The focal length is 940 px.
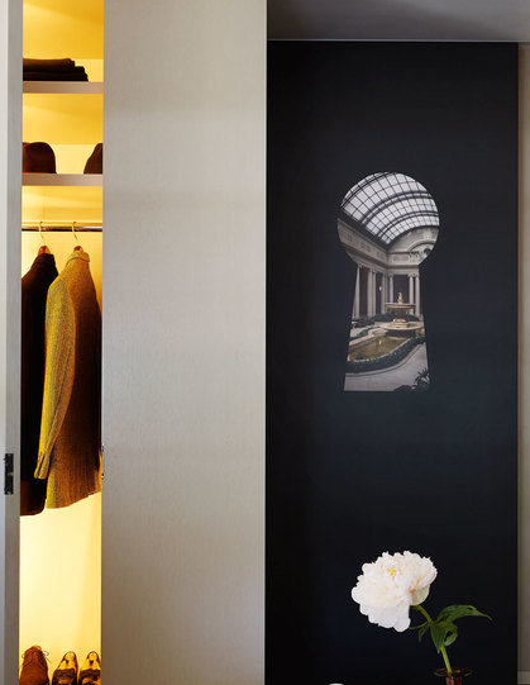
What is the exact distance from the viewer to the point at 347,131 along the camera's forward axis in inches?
143

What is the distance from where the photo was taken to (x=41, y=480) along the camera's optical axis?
10.1 ft

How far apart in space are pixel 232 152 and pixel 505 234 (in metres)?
1.29

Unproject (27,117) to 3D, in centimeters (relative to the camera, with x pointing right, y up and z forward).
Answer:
(-83, 78, 326)

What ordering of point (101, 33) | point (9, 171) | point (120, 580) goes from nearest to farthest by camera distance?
point (9, 171) < point (120, 580) < point (101, 33)

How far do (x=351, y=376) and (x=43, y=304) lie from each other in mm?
1190

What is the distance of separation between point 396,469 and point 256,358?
3.27ft

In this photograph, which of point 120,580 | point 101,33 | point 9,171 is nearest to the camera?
point 9,171

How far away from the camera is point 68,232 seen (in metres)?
3.50

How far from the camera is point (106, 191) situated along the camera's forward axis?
9.32ft

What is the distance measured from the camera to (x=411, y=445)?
358 cm

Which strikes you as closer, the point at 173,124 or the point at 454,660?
the point at 173,124

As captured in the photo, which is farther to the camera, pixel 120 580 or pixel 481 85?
pixel 481 85

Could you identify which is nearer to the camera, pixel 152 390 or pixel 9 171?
pixel 9 171

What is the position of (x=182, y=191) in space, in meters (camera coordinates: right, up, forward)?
(-0.25, 0.46, 2.86)

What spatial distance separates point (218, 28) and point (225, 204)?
1.76 ft

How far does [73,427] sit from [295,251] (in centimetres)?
113

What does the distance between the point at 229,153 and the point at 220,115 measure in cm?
12

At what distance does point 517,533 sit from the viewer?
3.66 meters

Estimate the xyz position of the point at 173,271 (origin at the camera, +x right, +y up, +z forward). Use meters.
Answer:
(-0.28, 0.21, 2.85)

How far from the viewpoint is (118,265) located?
9.30 ft

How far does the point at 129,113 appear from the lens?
2871mm

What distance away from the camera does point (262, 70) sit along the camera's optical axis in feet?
9.48
